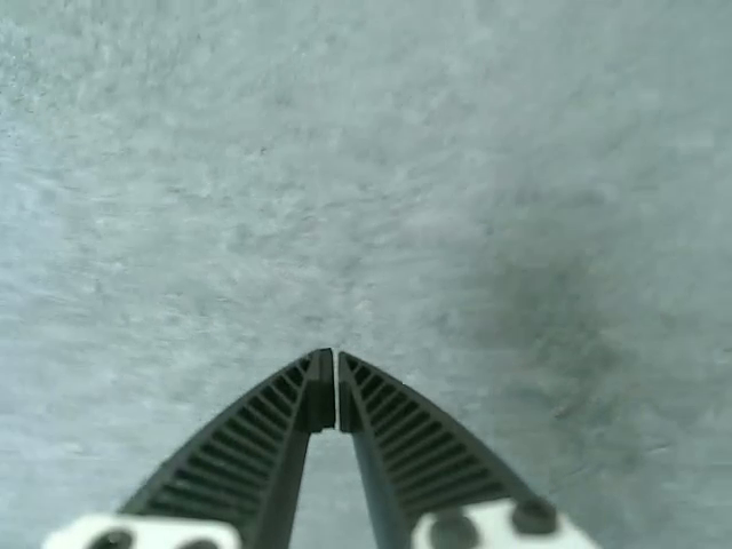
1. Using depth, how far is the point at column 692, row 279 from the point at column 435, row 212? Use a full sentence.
Between the point at column 692, row 279 and the point at column 435, row 212, the distance is 16.1 cm.
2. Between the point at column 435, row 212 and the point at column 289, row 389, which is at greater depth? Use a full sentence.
In this photo, of the point at column 435, row 212 and the point at column 289, row 389, the more distant one is the point at column 435, row 212.
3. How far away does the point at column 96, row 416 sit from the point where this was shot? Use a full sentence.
The range from the camera to the point at column 96, row 416 is 30.2 cm.
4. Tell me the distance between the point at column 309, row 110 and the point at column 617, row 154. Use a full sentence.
distance from the point at column 309, row 110 to the point at column 617, row 154 is roughly 20.0 cm
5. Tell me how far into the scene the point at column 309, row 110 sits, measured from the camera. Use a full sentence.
Relative to the camera, the point at column 309, row 110 sits at a depth of 34.0 cm.
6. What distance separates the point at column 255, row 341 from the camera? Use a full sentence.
The camera sees the point at column 255, row 341 at a depth of 31.0 cm.
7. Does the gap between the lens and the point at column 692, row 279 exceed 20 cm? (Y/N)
Y
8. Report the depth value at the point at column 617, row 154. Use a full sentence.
By my estimate, the point at column 617, row 154 is 33.2 cm from the camera.
